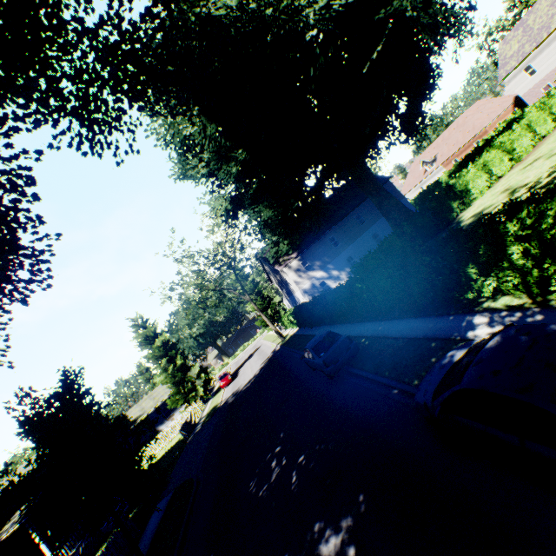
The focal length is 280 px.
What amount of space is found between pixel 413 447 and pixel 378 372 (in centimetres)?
381

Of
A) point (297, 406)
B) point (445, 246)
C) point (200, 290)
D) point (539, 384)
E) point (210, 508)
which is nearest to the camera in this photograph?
point (539, 384)

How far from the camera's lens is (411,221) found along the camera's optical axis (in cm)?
2284

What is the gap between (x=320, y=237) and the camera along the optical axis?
3575cm

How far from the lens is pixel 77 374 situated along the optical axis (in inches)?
432

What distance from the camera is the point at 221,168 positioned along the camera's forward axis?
25875mm

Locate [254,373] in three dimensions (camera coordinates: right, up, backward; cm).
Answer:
(-264, -1050, -3069)

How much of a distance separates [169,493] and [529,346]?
62.3 feet

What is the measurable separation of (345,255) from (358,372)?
87.5 ft

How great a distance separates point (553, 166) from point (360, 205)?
23.5 metres

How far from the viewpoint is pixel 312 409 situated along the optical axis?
1146 cm

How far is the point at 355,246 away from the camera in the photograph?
3666 centimetres

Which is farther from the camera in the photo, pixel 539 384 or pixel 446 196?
pixel 446 196

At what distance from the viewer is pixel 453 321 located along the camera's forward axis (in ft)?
29.5

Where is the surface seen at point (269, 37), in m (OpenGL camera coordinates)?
(-0.38, 11.02, -12.76)

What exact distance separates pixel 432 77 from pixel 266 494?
34.0 metres

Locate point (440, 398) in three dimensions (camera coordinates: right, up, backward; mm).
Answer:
(2796, -2076, -4797)

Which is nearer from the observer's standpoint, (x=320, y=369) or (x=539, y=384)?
(x=539, y=384)

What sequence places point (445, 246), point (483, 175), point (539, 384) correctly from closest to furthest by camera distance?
point (539, 384)
point (445, 246)
point (483, 175)

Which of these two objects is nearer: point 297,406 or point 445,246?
point 445,246

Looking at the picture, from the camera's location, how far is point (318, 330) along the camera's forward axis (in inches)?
939

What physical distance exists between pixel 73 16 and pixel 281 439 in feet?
54.5

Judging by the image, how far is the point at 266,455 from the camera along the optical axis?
10984 mm
